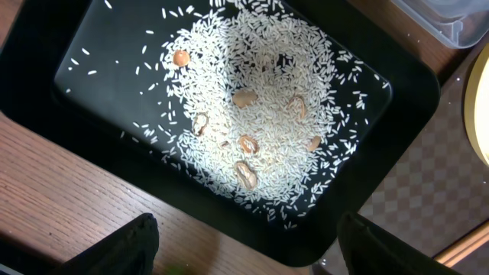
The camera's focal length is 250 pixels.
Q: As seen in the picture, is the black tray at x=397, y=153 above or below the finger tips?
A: above
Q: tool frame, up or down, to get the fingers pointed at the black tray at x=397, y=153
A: down
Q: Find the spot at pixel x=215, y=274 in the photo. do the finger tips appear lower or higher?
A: higher
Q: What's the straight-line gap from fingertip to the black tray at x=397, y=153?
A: about 0.158 m
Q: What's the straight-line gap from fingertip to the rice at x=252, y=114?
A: about 0.126 m
